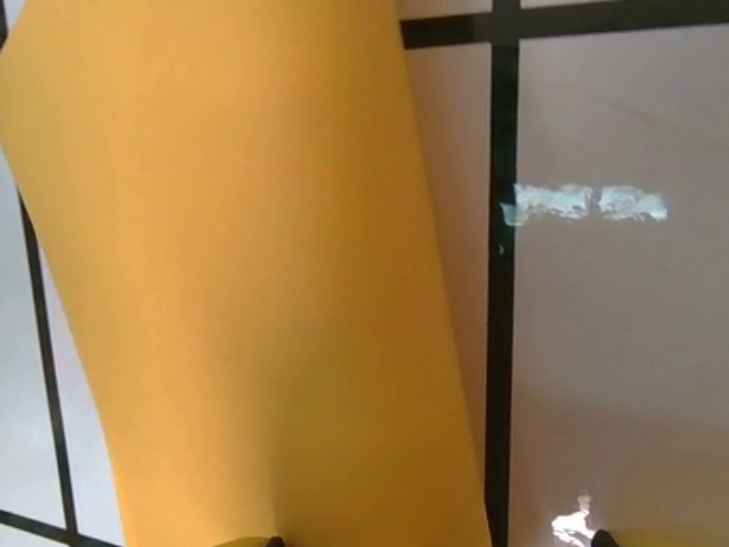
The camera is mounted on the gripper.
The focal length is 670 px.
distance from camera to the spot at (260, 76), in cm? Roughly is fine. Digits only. 10
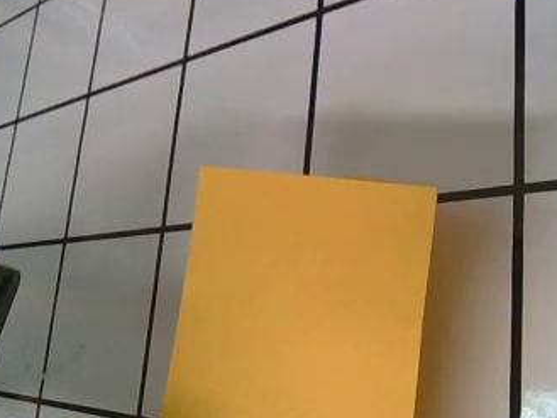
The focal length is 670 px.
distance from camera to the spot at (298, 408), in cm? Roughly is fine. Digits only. 22
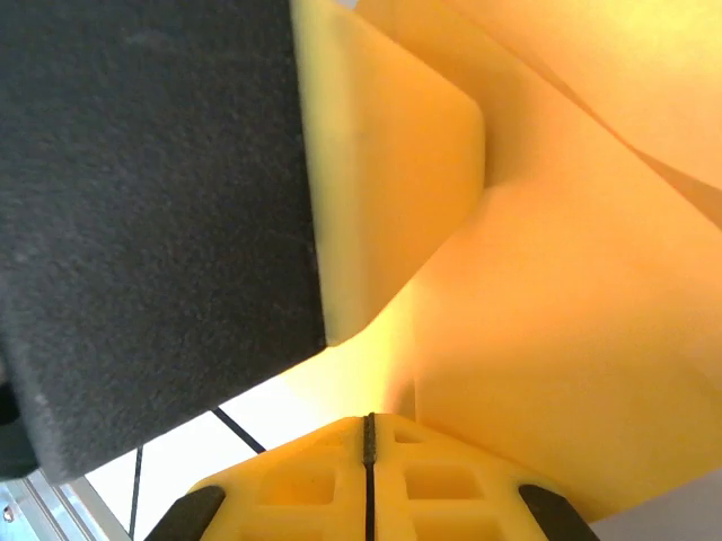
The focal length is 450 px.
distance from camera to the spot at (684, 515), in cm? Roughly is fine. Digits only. 7
